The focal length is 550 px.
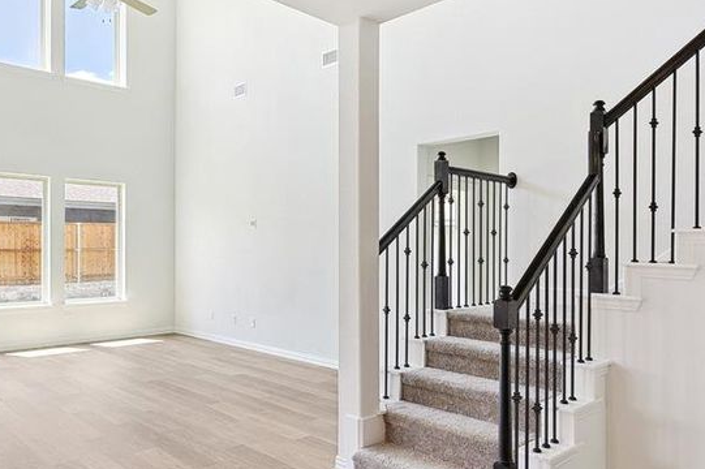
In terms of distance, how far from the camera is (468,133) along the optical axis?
16.8 feet

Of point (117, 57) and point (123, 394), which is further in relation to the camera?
point (117, 57)

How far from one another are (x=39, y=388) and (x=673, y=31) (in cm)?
619

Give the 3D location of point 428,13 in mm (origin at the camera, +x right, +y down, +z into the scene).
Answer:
(729, -2134, 5509)

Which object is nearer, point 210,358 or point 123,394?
point 123,394

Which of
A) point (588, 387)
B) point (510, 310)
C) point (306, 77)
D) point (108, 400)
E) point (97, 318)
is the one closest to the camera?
point (510, 310)

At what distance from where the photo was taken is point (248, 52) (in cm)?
769

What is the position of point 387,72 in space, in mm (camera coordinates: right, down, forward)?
(363, -1685, 5894)

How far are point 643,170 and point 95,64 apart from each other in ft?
25.4

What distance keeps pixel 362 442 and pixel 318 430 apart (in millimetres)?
943

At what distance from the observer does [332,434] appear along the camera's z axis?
13.2 ft

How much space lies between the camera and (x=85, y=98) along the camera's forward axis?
322 inches

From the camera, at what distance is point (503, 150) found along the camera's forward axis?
4828 mm

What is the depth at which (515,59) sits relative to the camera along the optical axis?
4.78 m

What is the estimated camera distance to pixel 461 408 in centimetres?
328

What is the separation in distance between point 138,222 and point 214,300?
72.7 inches

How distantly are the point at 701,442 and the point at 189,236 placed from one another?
7.47 metres

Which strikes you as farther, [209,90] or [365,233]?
[209,90]

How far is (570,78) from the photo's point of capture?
4434 millimetres

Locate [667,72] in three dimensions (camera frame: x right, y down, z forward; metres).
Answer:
(1.67, -0.85, 3.01)

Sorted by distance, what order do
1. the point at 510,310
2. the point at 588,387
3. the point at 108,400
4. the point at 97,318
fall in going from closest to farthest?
1. the point at 510,310
2. the point at 588,387
3. the point at 108,400
4. the point at 97,318

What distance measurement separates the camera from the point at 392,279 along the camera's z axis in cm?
569

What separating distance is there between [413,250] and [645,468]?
2.94 meters
